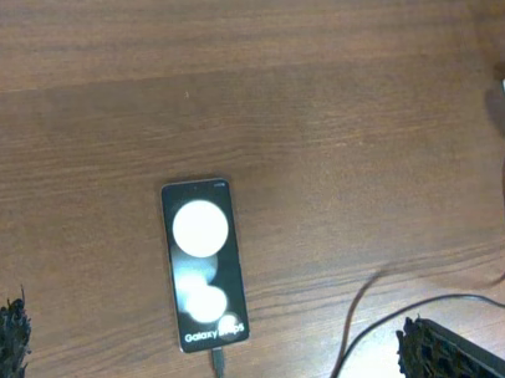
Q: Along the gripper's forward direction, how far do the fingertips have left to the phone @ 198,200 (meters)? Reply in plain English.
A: The forward distance from the fingertips along the tool axis to the phone @ 198,200 is 0.292 m.
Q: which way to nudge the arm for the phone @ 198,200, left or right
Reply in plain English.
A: The side of the gripper that the phone @ 198,200 is on is the left.
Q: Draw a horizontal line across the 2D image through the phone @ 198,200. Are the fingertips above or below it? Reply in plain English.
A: In the 2D image, the fingertips are below the phone @ 198,200.
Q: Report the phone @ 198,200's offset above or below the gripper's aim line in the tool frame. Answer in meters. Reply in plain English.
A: The up/down move of the end effector in its own frame that lines it up with the phone @ 198,200 is 0.112 m down.
